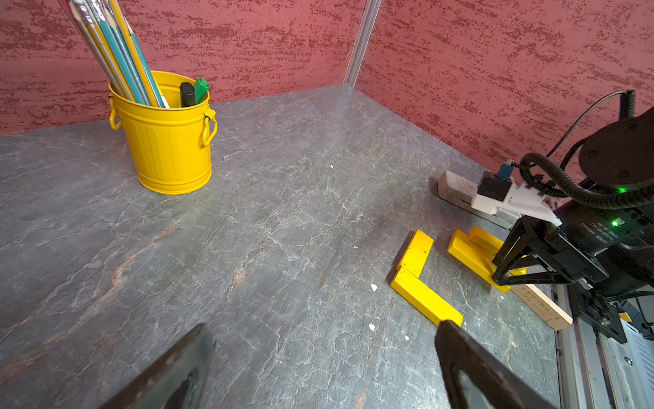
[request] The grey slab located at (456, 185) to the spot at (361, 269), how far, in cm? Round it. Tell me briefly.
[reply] Best guess: 31 cm.
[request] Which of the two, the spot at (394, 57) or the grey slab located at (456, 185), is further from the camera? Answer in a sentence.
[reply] The more distant is the spot at (394, 57).
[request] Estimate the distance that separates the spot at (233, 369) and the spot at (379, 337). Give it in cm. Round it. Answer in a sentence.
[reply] It comes to 16 cm.
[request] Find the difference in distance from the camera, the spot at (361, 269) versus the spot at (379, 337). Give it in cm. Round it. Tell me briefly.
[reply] Around 6 cm, I think.
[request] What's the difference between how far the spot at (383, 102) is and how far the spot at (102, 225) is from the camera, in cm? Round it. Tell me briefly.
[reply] Approximately 59 cm.
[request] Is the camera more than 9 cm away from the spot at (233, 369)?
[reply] yes
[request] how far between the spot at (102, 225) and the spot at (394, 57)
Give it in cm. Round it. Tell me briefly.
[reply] Around 85 cm, point to point.
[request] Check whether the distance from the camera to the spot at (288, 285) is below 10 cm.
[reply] no
